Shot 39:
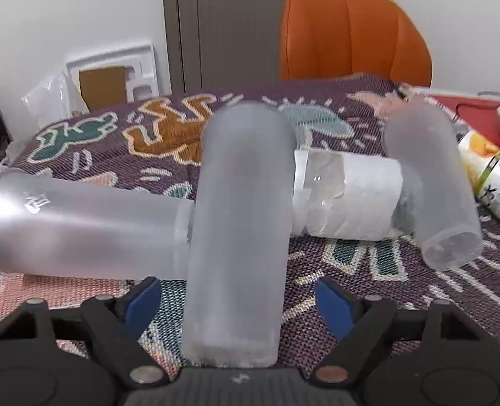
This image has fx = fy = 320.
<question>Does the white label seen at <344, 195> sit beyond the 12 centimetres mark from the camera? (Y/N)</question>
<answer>Y</answer>
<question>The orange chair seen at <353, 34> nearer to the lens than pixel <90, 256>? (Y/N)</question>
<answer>N</answer>
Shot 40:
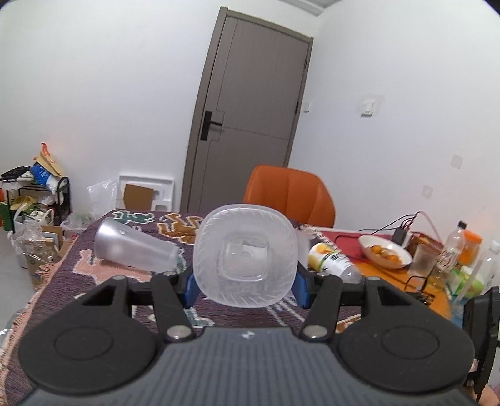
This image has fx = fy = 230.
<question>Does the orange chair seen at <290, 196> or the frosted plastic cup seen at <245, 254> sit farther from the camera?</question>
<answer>the orange chair</answer>
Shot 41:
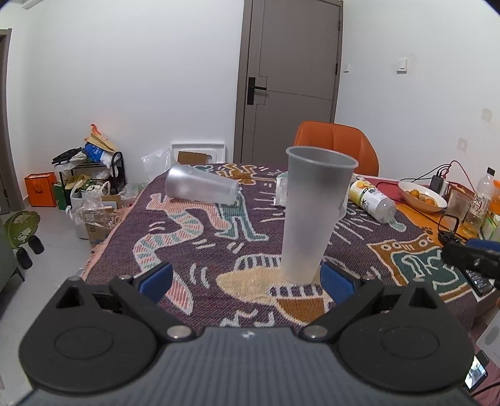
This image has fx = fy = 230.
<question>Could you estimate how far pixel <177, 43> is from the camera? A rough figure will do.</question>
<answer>~141 centimetres</answer>
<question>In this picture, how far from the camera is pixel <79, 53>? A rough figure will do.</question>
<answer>~124 centimetres</answer>
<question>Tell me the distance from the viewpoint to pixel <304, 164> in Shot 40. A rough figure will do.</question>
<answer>~173 centimetres</answer>
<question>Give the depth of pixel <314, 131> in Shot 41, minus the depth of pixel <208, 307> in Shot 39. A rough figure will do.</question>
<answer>83 centimetres</answer>
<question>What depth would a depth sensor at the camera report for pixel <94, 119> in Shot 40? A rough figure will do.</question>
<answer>~137 centimetres</answer>
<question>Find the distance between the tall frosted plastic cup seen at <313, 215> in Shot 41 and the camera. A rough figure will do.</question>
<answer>~25 centimetres</answer>
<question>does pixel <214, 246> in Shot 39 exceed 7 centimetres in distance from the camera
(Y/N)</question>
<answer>Y</answer>
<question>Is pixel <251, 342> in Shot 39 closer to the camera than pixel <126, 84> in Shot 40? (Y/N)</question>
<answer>Y</answer>
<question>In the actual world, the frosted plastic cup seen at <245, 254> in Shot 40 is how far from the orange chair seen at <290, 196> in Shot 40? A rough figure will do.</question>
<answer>~95 centimetres</answer>
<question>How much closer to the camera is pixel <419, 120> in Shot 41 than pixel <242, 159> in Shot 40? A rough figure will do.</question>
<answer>95 centimetres</answer>
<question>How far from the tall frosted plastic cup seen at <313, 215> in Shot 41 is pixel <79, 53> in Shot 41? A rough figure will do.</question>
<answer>~224 centimetres</answer>
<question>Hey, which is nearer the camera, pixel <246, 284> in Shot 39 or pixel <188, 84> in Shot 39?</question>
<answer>pixel <246, 284> in Shot 39</answer>
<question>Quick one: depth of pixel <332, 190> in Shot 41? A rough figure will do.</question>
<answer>~23 centimetres</answer>
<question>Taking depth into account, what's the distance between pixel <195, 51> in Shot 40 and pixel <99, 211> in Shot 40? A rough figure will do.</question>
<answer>~139 centimetres</answer>
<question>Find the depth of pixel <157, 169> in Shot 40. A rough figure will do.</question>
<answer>~167 centimetres</answer>
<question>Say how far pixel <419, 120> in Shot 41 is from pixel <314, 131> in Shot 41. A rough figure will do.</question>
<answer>~60 centimetres</answer>
